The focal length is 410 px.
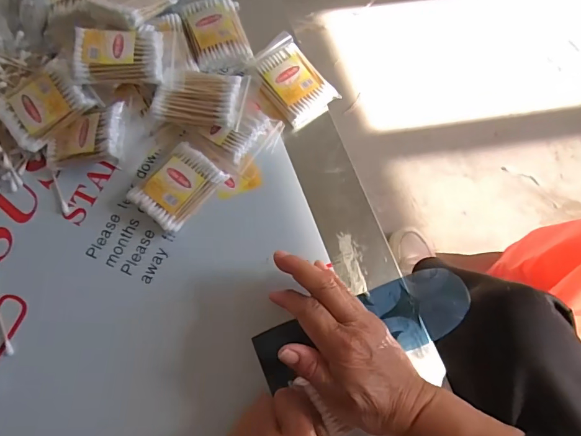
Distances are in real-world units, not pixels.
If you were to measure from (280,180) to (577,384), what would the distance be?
0.295 metres

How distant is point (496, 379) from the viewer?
1.088 ft

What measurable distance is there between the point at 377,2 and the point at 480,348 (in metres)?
0.930

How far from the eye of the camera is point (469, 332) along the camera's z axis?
35.6 cm

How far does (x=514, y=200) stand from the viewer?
0.862m

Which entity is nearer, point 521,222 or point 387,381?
point 387,381

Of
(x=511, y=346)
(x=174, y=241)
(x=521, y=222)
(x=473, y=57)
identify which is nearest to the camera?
(x=511, y=346)

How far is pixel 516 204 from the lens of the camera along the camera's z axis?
86.0 cm

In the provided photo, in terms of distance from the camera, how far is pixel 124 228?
1.265 ft

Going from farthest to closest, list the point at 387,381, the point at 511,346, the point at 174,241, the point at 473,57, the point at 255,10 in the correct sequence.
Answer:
the point at 473,57
the point at 255,10
the point at 174,241
the point at 511,346
the point at 387,381

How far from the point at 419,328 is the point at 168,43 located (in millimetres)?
355

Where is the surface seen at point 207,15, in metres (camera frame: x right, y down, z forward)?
(-0.086, -0.210, 0.425)

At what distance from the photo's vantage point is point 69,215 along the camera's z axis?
1.272 ft

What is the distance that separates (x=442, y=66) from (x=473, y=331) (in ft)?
2.632

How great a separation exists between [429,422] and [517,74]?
0.907 metres

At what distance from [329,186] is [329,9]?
2.525 ft

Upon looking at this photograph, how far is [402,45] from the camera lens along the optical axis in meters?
0.982

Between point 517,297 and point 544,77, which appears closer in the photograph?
point 517,297

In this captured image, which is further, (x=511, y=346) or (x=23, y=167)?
(x=23, y=167)

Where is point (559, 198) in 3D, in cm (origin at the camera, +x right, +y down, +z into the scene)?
(57.6, -4.2, 86.1)

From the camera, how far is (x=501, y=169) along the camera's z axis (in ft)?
2.886

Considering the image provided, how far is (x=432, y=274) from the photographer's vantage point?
376 mm

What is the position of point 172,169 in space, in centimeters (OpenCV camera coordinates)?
(-11.0, -4.5, 38.3)
